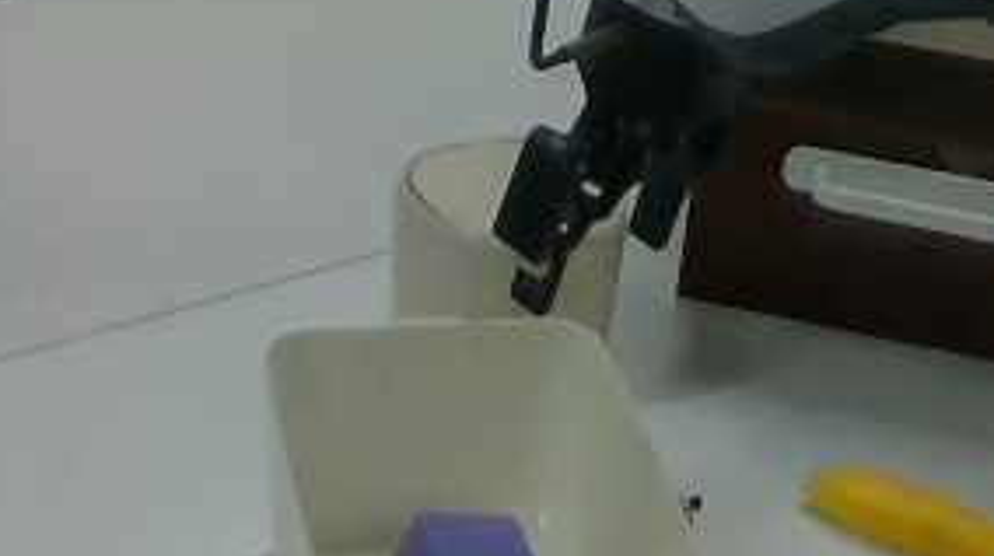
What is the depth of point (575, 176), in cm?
93.4
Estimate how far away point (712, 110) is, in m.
0.940
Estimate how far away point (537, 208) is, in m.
0.942
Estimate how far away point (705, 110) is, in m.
0.936
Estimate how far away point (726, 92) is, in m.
0.938
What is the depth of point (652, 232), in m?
1.061
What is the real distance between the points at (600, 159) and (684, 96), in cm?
5.0
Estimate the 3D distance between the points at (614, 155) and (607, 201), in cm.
2.2
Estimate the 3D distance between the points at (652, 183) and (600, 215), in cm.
8.8
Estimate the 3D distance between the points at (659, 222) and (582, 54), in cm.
13.8
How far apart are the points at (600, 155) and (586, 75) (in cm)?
3.6
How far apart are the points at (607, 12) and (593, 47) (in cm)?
2.0
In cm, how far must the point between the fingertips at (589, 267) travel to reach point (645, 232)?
4.3
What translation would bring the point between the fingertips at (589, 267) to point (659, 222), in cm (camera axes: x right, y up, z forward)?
3.5, 2.4, 1.7
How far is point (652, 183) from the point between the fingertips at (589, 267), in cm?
5.3
